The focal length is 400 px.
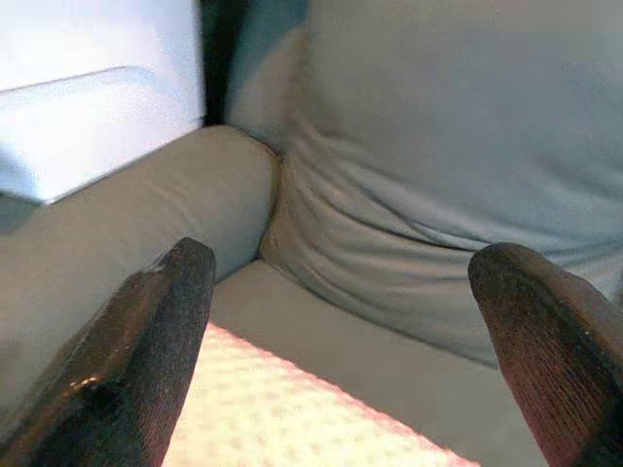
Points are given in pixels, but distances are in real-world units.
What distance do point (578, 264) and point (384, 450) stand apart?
342mm

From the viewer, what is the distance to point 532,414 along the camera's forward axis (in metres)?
0.08

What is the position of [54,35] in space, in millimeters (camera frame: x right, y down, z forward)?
(-272, -204, 407)

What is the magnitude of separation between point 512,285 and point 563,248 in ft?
1.54

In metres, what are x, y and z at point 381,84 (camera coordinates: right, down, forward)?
(0.080, -0.176, 0.469)

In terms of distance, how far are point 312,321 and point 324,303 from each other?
41 mm

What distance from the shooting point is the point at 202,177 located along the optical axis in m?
0.57

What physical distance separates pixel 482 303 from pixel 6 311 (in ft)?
1.45

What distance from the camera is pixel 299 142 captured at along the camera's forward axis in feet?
1.91

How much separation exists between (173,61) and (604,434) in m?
0.64

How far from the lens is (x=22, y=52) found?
0.38 metres

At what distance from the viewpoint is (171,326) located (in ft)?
0.24

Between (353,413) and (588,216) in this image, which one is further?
(588,216)

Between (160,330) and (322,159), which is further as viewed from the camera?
(322,159)

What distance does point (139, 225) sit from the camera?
48.5 centimetres

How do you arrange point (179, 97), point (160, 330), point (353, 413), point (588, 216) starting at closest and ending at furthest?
point (160, 330), point (353, 413), point (588, 216), point (179, 97)

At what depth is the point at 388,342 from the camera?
0.53 meters

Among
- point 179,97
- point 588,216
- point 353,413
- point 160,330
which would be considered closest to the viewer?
point 160,330

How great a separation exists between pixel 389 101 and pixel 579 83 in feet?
0.63

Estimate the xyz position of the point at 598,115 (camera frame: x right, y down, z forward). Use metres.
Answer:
(0.292, -0.119, 0.402)

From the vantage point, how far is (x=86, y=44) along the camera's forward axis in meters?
0.44

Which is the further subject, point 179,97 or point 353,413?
point 179,97

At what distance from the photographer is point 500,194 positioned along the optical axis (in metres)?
0.46
